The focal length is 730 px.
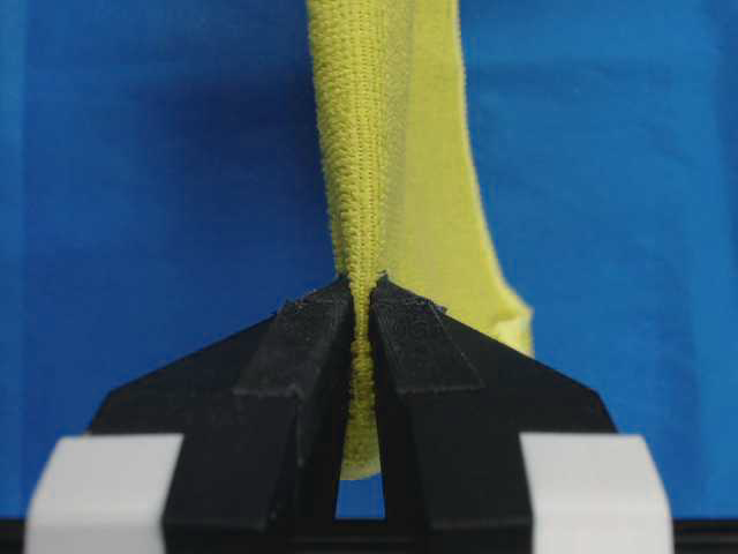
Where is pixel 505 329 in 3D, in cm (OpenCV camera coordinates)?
(4.7, 1.8, 22.9)

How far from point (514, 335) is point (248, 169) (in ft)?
0.342

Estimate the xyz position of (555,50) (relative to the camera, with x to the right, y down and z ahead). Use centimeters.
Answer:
(6.6, -7.3, 24.2)

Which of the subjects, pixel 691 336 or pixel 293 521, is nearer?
pixel 293 521

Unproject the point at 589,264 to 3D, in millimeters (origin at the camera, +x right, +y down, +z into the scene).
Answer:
(75, -2, 234)

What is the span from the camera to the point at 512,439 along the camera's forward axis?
0.079 m

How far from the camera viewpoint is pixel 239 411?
85 mm

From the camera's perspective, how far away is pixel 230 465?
0.074 meters

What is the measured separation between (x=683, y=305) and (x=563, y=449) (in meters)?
0.177

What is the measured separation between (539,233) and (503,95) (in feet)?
0.155

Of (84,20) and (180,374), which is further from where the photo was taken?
(84,20)

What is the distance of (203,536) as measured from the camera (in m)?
0.066

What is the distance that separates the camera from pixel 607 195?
23.5cm

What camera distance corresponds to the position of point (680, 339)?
0.759 feet

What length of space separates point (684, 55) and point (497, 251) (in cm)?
8.8

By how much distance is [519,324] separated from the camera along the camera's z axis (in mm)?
231

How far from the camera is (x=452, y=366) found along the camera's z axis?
102mm

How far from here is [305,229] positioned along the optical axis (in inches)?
9.68

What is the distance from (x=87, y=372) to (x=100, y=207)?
58 millimetres
